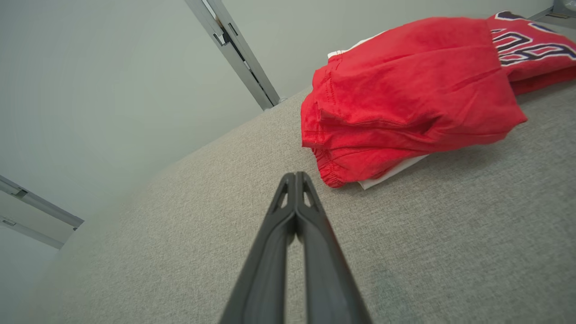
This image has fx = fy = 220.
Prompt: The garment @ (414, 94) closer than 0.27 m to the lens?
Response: Yes.

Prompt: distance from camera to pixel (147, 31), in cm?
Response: 42.3

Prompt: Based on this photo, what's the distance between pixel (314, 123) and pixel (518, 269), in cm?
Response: 16.2

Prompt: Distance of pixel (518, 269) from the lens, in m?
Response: 0.124

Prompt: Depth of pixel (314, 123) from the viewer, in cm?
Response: 18.6

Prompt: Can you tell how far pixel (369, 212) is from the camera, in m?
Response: 0.187

